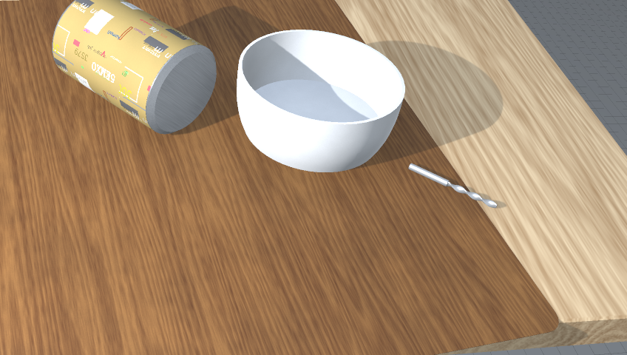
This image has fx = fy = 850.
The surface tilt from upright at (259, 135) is 13 degrees.
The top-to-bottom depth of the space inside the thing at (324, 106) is 4.4 centimetres.
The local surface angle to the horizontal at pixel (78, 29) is 51 degrees.
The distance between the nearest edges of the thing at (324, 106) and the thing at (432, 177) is 2.6 centimetres.
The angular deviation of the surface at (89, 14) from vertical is 61 degrees.
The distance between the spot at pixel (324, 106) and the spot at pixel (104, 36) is 18.5 centimetres.
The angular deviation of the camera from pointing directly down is 51 degrees.
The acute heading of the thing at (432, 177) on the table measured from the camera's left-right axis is 29 degrees.
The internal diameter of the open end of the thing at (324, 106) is 12.5 centimetres.
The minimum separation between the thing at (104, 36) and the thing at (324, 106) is 1.6 centimetres.
